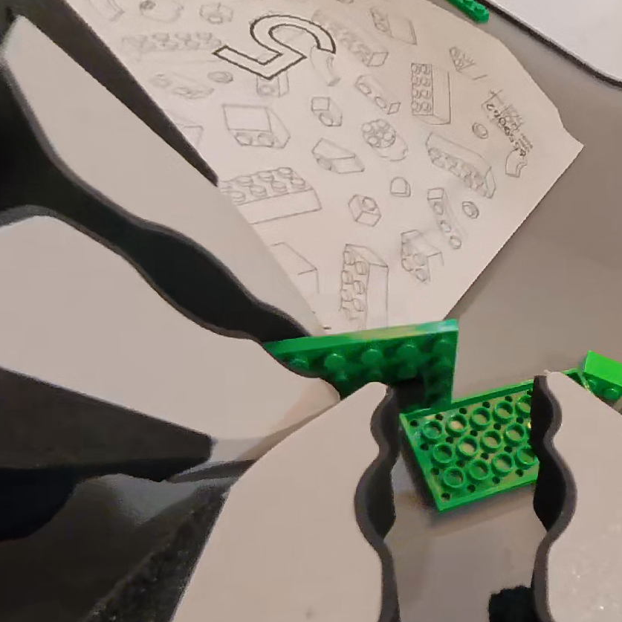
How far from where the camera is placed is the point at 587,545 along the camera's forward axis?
72 mm

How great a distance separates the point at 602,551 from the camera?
0.07 metres

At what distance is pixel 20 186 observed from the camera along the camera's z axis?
111 mm

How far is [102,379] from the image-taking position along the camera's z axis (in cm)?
9.3

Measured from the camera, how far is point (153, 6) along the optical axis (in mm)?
244

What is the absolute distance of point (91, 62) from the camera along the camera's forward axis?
0.13 metres

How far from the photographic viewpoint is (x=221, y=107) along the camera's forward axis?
20.8 centimetres

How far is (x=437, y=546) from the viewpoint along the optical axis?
0.493 ft

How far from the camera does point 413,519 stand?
0.15 m
